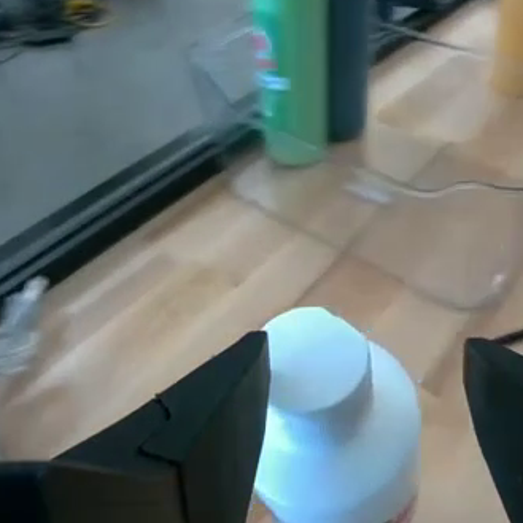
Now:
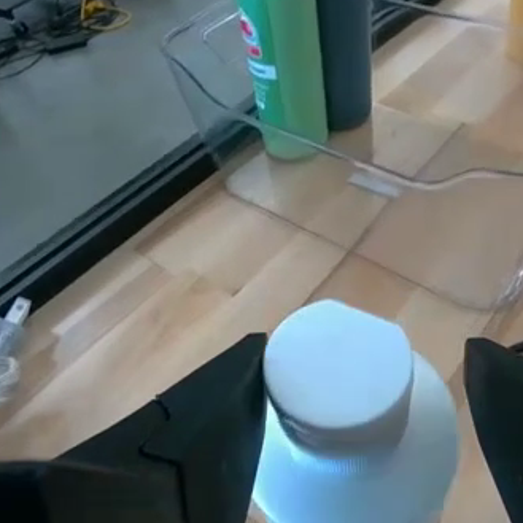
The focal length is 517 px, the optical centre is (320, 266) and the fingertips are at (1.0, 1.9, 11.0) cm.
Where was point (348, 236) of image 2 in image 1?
[343, 238]
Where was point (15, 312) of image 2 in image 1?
[31, 290]
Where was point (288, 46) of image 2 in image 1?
[297, 62]
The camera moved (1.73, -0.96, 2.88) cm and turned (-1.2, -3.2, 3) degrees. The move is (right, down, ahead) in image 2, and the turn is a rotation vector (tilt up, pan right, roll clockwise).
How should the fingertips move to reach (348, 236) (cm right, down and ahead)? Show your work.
In image 1: (343, 238)
Lens distortion: small
Corrected for the turn = (343, 238) rotated by (1.2, 3.2, -3) degrees = (370, 225)
Disparity in x = 370 - 348 = 22 px
Pixels from centre = 370 - 320 = 50 px
Depth = (focal length * move right - pixels from centre * move ahead) / disparity = (517 * 1.73 - 50 * 2.88) / 22 = (894.41 - 144) / 22 = 750.41 / 22 = 34.1 cm
Right of the camera = (x - centre x) * depth / focal length = (348 - 320) * 34.1 / 517 = 1.8 cm
Down from the camera = (y - centre y) * depth / focal length = (236 - 266) * 34.1 / 517 = -2.0 cm
Offset = (right, down, depth) - fingertips = (1.8, -2.0, 34.1) - (1.0, 1.9, 11.0) = (0.8, -3.9, 23.1) cm
If I closed now, would that point be between the fingertips? no
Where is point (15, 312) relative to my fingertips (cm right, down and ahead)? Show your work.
In image 1: (31, 290)
Lens distortion: small
Corrected for the turn = (31, 290) rotated by (1.2, 3.2, -3) degrees = (69, 293)
Disparity in x = 69 - 15 = 54 px
Pixels from centre = 69 - 320 = -251 px
Depth = (focal length * move right - pixels from centre * move ahead) / disparity = (517 * 1.73 - (-251) * 2.88) / 54 = (894.41 - (-722.88)) / 54 = 1617.29 / 54 = 29.9 cm
Right of the camera ≈ -17.8 cm
Down from the camera ≈ 2.7 cm
Offset = (right, down, depth) - fingertips = (-17.8, 2.7, 29.9) - (1.0, 1.9, 11.0) = (-18.8, 0.8, 18.9) cm
If I closed now, would that point be between the fingertips? no
